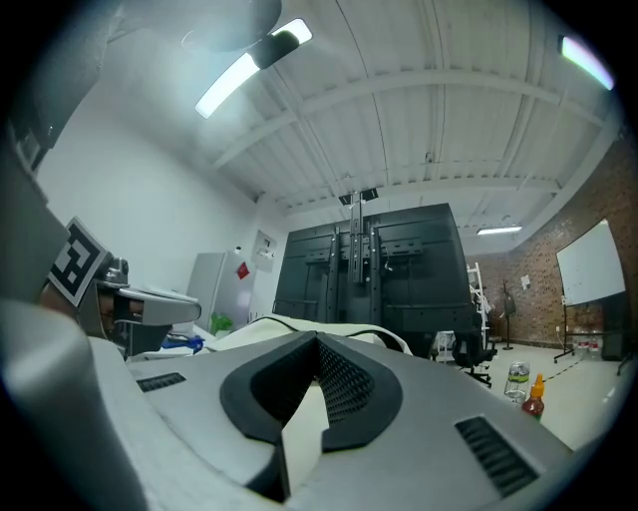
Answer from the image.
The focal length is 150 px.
[request] From this vantage point, how far off is the backpack at x=283, y=325? Tell me briefly.
[reply] That's 0.29 metres.
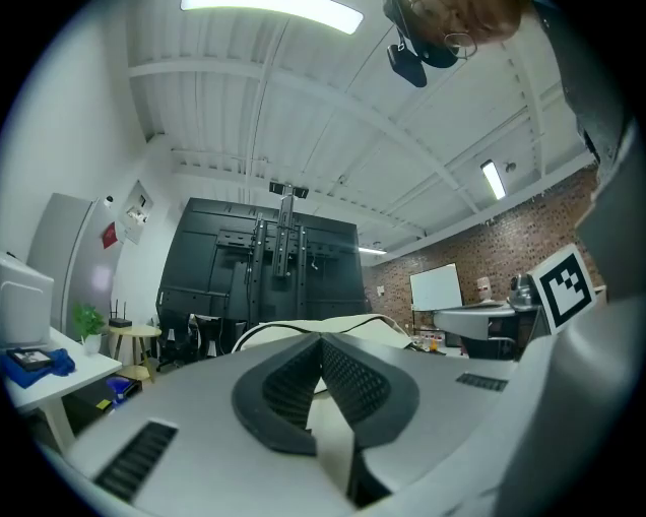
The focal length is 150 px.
[request] From this vantage point, how far off is the backpack at x=348, y=325? Tell me briefly.
[reply] That's 0.29 metres.
